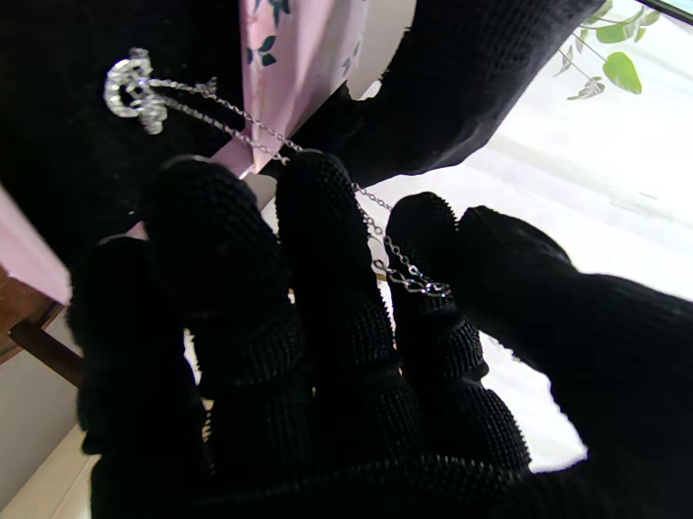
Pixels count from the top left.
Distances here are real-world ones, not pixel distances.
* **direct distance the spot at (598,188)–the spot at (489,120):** 21.3 inches
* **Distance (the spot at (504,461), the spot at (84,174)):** 4.7 inches
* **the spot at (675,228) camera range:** 21.0 inches
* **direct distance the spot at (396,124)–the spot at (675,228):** 23.3 inches
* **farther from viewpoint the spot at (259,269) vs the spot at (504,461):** the spot at (504,461)
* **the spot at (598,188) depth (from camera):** 22.0 inches
